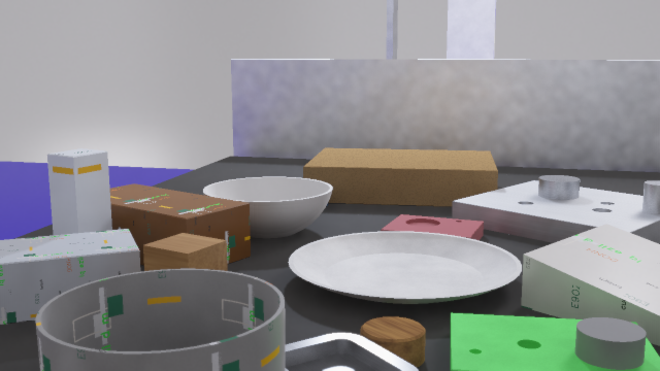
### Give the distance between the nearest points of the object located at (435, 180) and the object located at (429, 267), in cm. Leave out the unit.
19

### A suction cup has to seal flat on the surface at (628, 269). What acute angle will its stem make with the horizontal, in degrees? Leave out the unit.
78

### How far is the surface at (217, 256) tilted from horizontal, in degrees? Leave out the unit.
90

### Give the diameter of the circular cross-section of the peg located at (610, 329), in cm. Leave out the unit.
4

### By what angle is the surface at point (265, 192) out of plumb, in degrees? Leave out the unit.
27

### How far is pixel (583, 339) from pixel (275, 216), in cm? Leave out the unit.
35

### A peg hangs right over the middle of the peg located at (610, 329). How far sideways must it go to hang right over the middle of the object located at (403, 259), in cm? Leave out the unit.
21

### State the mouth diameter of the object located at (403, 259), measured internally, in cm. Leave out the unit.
18

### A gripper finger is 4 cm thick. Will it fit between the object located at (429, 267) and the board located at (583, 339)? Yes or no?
No

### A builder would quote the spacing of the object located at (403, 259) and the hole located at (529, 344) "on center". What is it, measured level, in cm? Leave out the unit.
18

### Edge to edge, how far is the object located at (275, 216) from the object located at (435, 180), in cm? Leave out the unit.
8

